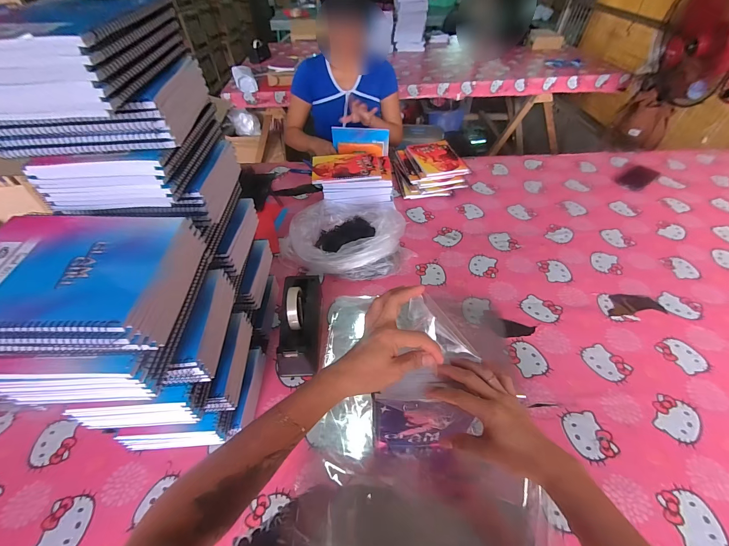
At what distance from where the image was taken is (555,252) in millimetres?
883

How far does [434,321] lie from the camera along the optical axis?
0.460m

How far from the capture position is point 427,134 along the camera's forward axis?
8.248 ft

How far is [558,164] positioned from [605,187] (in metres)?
0.188

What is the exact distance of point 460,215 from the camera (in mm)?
1013

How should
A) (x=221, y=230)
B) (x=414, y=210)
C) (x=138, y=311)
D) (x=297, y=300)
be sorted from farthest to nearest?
1. (x=414, y=210)
2. (x=297, y=300)
3. (x=221, y=230)
4. (x=138, y=311)

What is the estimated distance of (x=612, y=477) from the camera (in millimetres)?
518

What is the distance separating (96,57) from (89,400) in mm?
391

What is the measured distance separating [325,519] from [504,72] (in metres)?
2.588

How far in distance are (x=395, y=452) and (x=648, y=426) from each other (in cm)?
45.7

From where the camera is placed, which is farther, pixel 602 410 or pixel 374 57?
pixel 374 57

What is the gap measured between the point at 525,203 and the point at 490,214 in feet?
0.490

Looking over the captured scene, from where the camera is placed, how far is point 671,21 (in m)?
1.376

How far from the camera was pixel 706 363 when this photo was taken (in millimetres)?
646

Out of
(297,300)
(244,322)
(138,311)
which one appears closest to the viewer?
(138,311)

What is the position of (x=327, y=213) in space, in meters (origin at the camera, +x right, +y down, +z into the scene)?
(-0.107, -0.174, 0.922)

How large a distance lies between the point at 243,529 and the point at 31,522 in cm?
34.5

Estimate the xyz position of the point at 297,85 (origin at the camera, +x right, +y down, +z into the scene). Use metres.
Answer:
(-0.271, -0.761, 1.280)

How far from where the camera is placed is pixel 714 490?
0.503 m

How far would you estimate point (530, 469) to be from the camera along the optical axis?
13.40 inches

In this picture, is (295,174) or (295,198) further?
(295,174)

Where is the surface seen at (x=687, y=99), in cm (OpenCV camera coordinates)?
(157.5, -84.8, 154.2)
